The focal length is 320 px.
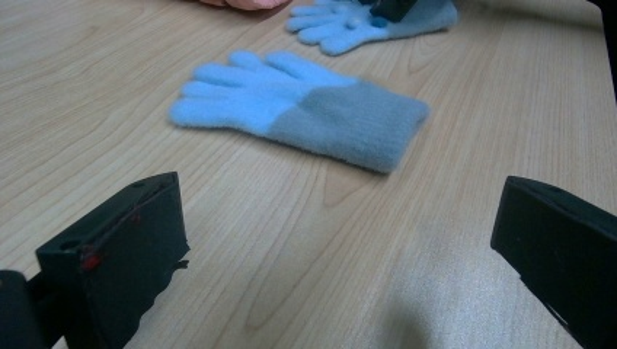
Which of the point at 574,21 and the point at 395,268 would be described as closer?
the point at 395,268

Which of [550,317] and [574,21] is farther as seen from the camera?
[574,21]

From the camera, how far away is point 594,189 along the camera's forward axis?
0.157 m

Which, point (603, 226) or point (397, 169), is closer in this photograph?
point (603, 226)

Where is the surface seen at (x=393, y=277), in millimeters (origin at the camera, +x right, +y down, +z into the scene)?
(33, 39, 122)

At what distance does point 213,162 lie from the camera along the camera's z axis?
0.155m

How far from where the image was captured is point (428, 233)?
0.135 meters

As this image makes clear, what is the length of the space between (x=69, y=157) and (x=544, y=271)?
0.189 metres

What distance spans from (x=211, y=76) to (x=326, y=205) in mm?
108

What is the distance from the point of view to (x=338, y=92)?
0.174 metres

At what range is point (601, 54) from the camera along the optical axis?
24.9cm

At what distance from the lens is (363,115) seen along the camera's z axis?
16.1 cm

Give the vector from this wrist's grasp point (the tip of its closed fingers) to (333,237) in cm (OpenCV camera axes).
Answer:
(0.1, 1.9, 1.8)

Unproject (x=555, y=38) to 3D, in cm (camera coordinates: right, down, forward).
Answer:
(20.8, -11.5, 26.4)

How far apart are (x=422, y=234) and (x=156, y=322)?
107 millimetres

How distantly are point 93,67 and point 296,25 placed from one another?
143 mm

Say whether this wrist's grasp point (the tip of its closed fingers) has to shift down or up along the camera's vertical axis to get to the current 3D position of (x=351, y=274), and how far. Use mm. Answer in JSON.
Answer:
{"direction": "down", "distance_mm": 31}

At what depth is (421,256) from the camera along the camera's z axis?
128 millimetres

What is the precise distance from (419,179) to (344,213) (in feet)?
0.144

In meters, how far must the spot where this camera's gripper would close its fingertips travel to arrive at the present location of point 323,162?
0.047

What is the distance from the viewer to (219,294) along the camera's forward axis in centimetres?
11.4

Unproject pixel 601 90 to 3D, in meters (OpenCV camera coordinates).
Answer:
(0.201, -0.058, 0.215)

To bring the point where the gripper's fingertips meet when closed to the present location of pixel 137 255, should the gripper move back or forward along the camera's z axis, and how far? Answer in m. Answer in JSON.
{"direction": "back", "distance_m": 0.047}

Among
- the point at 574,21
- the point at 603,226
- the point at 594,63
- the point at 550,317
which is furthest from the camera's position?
the point at 574,21

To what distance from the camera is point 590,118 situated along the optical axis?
0.194 meters

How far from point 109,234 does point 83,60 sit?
20.3cm

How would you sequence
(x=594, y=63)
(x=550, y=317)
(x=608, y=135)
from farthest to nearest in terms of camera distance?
1. (x=594, y=63)
2. (x=608, y=135)
3. (x=550, y=317)
